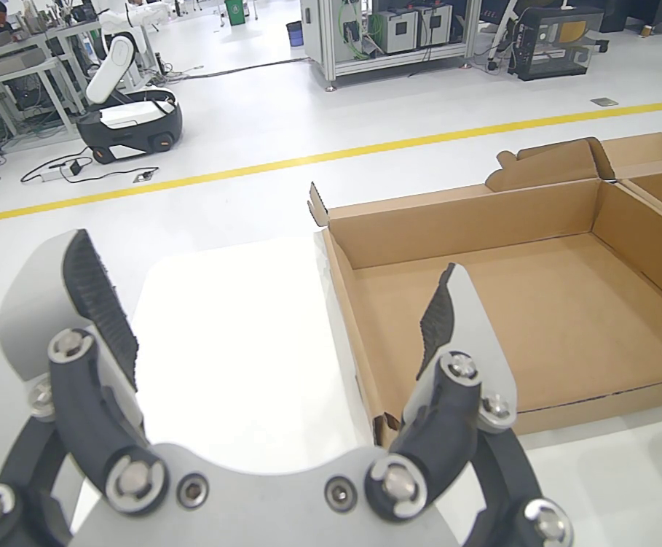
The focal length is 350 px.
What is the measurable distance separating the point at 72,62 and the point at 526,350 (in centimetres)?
382.8

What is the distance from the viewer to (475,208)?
1.363 ft

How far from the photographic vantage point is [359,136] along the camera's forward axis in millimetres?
2191

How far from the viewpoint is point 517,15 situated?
2648 mm

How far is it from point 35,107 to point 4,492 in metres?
4.474

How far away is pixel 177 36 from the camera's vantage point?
4.525 m

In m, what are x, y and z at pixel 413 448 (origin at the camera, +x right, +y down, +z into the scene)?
(0.016, 0.034, 0.074)

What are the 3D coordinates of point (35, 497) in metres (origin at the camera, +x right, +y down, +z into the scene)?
(-0.058, 0.045, 0.059)

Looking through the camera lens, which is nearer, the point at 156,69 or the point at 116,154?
the point at 116,154

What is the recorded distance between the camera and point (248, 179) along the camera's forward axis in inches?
75.79

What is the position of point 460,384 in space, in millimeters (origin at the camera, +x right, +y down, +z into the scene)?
(28, 24, 84)

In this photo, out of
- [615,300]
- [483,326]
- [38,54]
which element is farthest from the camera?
[38,54]

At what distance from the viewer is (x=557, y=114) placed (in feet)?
7.246

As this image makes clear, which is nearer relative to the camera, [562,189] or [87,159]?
[562,189]

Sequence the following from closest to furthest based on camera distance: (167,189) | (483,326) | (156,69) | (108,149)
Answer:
1. (483,326)
2. (167,189)
3. (108,149)
4. (156,69)

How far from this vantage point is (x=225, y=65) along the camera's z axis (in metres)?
3.680

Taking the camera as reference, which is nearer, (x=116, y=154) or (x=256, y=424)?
(x=256, y=424)

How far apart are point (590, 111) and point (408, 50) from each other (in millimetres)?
1375

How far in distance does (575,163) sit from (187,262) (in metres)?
0.498

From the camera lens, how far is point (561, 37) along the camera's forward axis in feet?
8.450

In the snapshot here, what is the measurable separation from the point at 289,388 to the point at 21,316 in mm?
276

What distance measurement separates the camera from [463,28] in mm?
2828

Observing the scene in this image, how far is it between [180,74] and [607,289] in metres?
4.312
